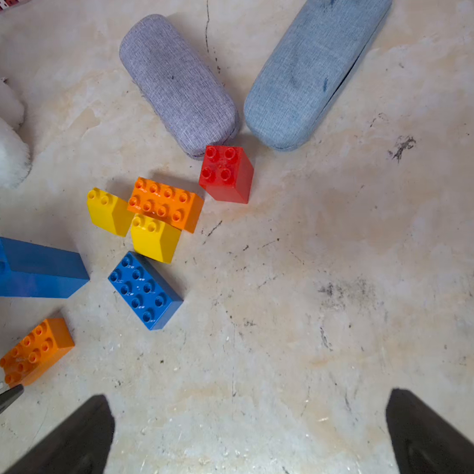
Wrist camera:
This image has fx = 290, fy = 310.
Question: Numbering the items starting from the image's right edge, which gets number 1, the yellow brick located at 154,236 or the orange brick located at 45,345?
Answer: the yellow brick

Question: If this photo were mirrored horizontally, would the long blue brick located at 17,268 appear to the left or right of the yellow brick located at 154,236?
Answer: right

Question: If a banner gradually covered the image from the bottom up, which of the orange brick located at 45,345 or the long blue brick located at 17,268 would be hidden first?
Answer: the orange brick

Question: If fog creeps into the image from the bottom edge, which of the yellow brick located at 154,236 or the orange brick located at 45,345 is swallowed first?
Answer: the orange brick

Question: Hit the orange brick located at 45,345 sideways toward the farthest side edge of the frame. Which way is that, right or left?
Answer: right

